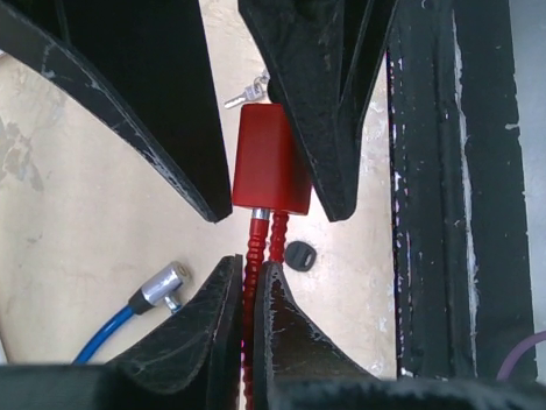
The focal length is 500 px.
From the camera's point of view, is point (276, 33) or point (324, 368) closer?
point (324, 368)

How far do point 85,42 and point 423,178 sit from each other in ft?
1.256

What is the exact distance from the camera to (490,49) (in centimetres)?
45.7

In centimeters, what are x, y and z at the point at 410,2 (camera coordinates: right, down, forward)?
(13.5, -19.9, 48.2)

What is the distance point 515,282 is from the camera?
1.381ft

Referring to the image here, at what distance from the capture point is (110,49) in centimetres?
12.3

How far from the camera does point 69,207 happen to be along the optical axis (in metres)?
0.525

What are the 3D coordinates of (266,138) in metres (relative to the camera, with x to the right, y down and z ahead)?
(-0.002, -0.019, 0.143)

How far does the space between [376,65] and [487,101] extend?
35.4 cm

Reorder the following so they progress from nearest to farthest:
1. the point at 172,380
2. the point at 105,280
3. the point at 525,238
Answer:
the point at 172,380, the point at 525,238, the point at 105,280

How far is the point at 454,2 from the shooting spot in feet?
1.545

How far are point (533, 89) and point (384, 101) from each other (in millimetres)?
133

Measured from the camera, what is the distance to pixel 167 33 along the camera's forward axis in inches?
5.71

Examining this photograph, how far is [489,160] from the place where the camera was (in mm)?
441

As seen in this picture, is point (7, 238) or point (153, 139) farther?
point (7, 238)

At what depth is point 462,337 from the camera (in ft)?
1.391

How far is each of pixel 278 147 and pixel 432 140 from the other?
1.145ft

